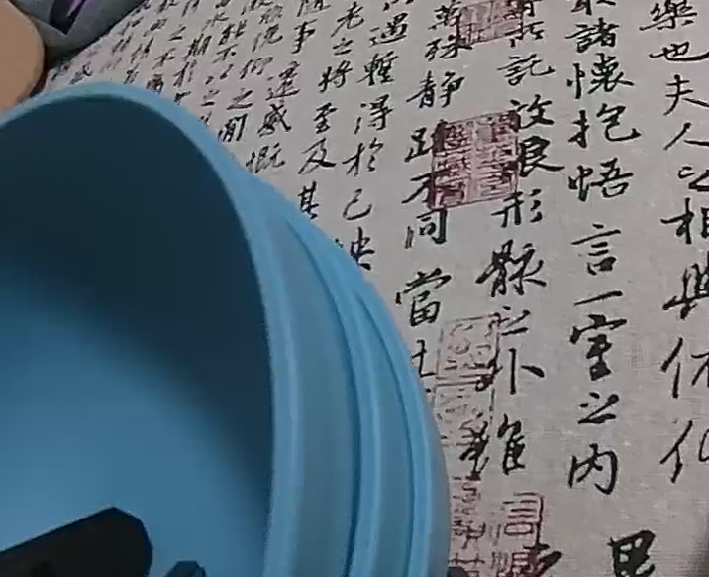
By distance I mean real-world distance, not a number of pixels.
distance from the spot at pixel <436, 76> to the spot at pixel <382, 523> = 29cm
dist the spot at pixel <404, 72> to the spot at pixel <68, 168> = 25cm
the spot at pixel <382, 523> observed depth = 9cm
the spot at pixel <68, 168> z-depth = 14cm
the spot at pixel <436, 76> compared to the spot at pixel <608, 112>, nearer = the spot at pixel <608, 112>
